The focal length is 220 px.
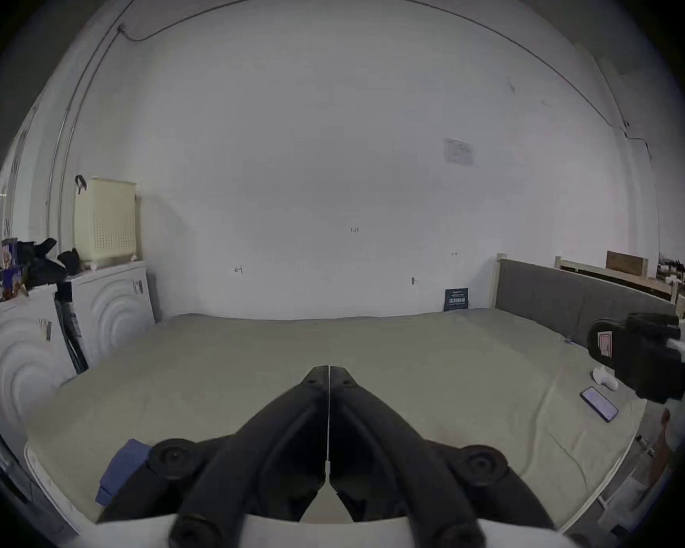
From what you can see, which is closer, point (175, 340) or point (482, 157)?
point (175, 340)

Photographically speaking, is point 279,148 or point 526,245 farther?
point 526,245

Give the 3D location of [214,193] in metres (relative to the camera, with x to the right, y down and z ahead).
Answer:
(-0.710, -0.457, 1.060)

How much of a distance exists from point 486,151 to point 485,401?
4.709 feet

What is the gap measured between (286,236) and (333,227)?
9.87 inches

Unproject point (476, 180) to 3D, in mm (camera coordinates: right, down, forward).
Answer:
(839, -582, 1151)

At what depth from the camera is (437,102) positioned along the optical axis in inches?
41.16

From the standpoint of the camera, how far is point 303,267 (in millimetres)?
1165

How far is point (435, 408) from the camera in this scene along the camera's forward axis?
1.544 ft

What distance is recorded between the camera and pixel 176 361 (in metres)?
0.613

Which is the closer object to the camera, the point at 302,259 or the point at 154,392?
the point at 154,392

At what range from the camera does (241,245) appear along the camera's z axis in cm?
112.0

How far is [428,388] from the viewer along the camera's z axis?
0.556m

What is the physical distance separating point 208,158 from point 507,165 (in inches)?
75.48

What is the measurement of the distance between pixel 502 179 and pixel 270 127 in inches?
58.92

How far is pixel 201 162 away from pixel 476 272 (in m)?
1.795

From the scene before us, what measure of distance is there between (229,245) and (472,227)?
1422 mm

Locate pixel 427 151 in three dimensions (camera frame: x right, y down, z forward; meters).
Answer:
(0.496, -0.704, 1.104)

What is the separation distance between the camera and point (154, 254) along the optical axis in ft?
3.527

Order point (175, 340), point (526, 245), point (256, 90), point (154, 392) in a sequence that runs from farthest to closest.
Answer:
point (526, 245) → point (256, 90) → point (175, 340) → point (154, 392)

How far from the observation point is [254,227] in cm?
111.1

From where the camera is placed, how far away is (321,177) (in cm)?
109.8

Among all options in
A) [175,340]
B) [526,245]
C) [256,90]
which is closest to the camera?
[175,340]
